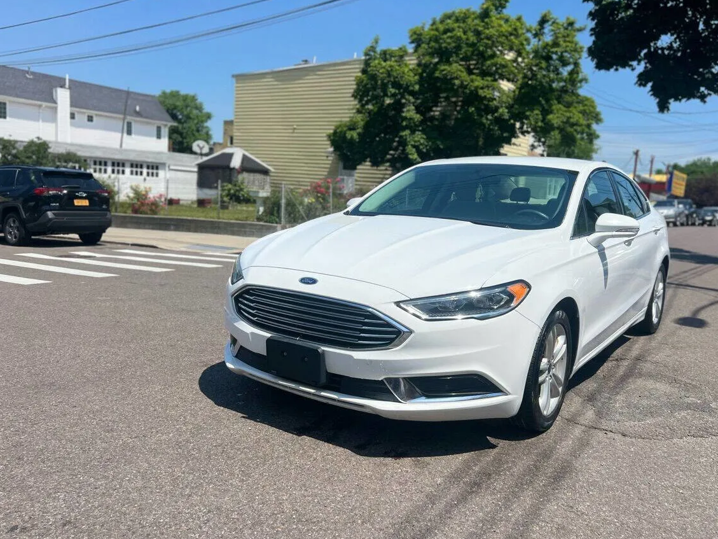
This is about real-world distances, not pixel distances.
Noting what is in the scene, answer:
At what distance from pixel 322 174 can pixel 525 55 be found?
13.3 m

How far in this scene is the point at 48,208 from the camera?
1378 cm

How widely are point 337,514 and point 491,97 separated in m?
20.9

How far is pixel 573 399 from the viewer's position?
189 inches

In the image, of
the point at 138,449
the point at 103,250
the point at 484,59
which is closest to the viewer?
the point at 138,449

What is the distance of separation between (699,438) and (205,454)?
3.03 m

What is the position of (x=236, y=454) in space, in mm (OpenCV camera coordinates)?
(-665, 1000, 3618)

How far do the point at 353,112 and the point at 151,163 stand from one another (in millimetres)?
19992

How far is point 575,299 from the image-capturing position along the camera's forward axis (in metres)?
4.18

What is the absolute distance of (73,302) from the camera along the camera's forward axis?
7797 millimetres

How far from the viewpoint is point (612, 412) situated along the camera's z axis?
4.55 m

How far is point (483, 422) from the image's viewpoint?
4255 mm

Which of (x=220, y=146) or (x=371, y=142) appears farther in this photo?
(x=220, y=146)

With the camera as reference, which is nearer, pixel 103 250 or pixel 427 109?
pixel 103 250

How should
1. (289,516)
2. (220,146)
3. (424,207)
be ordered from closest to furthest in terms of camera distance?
(289,516) → (424,207) → (220,146)

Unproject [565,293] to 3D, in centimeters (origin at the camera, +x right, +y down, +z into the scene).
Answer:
(125, 15, 400)

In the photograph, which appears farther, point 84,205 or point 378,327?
point 84,205

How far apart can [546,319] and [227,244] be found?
45.9 feet

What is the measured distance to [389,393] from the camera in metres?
3.54

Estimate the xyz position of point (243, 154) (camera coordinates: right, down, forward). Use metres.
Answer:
(-5.93, -5.91, 34.38)

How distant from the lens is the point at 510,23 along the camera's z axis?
22.9m

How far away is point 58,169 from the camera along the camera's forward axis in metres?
14.3

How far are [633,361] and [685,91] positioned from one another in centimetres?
1583
